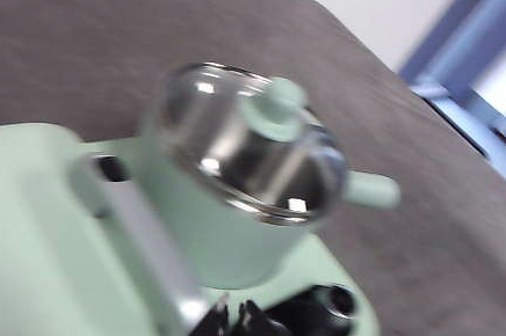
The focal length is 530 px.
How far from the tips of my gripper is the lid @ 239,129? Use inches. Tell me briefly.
About 9.9in straight-line.
